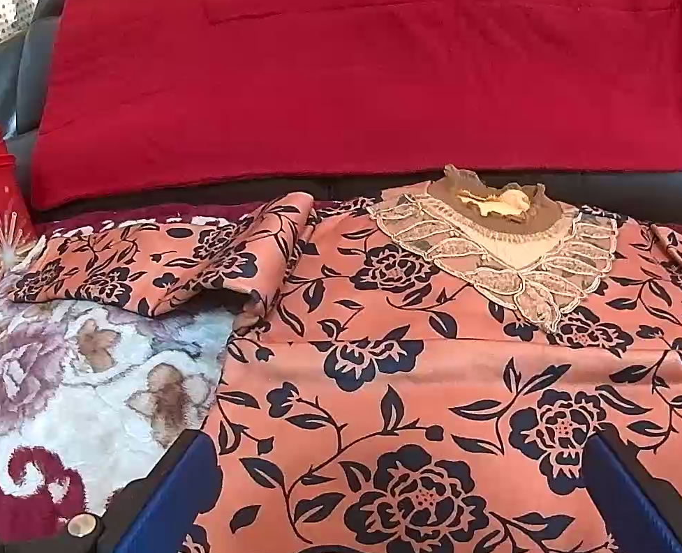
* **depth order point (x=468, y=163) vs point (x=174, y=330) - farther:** Point (x=468, y=163)
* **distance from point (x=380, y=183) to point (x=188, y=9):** 16.6 in
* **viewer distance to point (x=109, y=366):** 12.4 in
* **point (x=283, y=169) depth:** 21.5 in
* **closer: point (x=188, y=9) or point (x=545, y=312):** Point (x=545, y=312)
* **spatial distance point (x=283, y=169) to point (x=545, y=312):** 14.8 in
